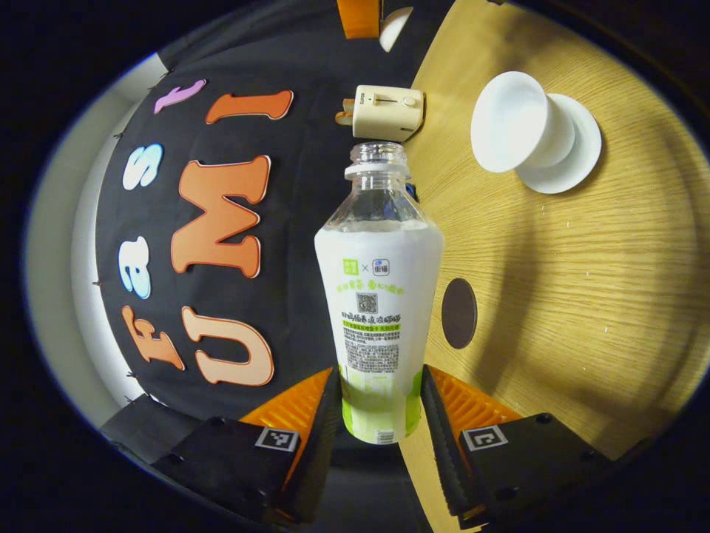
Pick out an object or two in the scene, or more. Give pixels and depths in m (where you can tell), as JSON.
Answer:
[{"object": "teacup", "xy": [515, 123]}, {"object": "water bottle", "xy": [379, 297]}, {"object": "dark coaster", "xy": [458, 312], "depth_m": 0.277}]

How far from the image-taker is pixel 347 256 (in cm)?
9.3

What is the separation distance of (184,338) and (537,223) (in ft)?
3.153

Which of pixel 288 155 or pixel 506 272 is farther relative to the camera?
pixel 288 155

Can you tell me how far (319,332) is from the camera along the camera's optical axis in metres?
0.629

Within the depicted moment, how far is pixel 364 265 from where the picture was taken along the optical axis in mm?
91

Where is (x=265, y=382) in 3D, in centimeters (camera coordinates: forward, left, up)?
(64.2, 30.0, -41.9)

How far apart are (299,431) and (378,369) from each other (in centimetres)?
5.1

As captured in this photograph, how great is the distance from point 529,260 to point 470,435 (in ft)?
0.520

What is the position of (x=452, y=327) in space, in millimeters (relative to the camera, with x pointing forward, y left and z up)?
(291, -131, -94)

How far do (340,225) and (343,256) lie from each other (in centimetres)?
1.5

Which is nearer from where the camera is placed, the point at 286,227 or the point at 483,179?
the point at 483,179

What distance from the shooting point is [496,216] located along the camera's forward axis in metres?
0.205

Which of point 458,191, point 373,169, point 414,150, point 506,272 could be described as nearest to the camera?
point 373,169

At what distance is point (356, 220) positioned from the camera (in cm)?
9.6

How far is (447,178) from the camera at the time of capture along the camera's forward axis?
33.0cm

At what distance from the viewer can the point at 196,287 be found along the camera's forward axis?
0.604 meters

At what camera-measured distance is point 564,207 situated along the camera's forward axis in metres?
0.110
